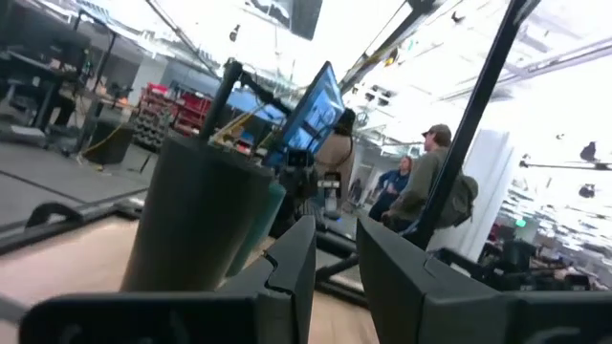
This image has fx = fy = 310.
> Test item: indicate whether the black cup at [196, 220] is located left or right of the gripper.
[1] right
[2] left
[2] left
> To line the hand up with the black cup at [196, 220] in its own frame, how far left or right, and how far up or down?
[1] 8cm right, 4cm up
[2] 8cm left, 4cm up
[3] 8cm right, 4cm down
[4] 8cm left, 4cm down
[4] 8cm left, 4cm down
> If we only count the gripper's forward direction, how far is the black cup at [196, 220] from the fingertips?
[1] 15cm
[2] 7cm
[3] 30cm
[2] 7cm
